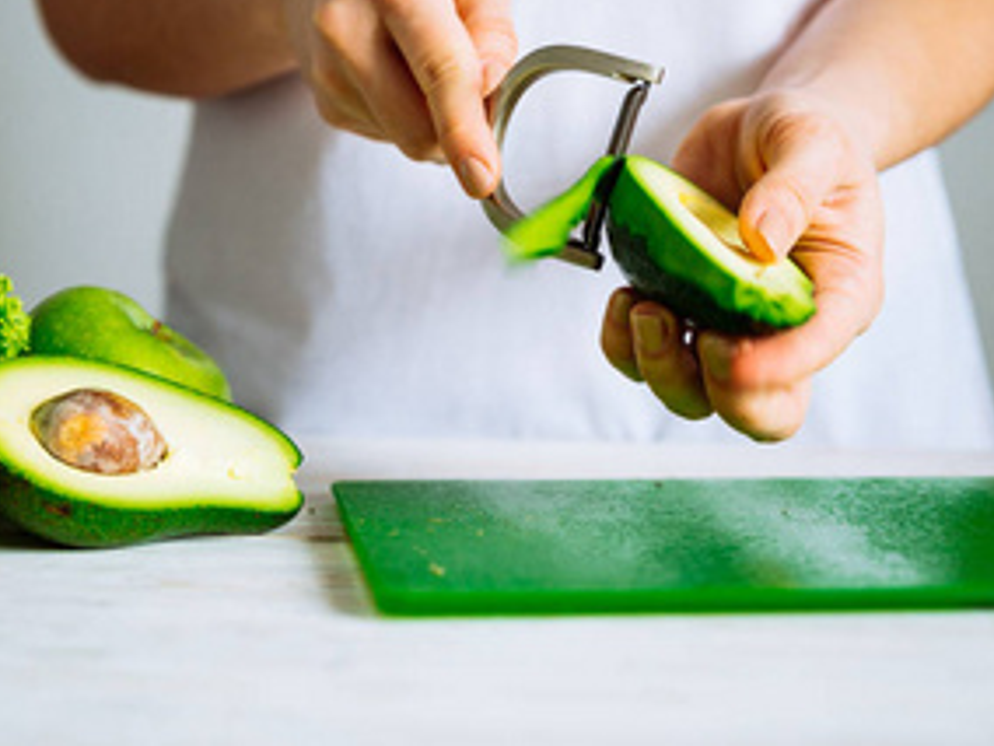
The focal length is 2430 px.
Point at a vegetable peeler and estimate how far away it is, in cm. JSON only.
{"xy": [617, 145], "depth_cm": 83.4}
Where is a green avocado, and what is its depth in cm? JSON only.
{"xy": [124, 453], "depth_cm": 73.4}
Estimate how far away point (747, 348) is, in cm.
76.2
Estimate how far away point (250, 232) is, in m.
1.078
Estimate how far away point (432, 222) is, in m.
1.050
